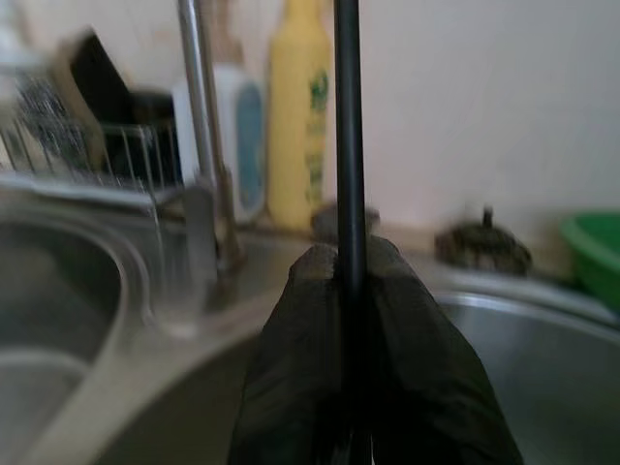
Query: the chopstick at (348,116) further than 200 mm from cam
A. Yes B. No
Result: B
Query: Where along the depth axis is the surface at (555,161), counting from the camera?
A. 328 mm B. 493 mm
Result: A
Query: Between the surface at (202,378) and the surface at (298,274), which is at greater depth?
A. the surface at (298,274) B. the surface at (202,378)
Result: B
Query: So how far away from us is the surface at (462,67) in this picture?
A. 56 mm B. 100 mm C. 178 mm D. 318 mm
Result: D
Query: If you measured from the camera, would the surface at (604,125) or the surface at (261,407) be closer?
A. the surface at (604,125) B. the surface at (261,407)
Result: B
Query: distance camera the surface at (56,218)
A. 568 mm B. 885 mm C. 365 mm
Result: C
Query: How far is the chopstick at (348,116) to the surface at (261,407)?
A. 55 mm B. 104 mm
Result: A
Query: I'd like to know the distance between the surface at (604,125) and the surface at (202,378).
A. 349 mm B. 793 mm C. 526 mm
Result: A
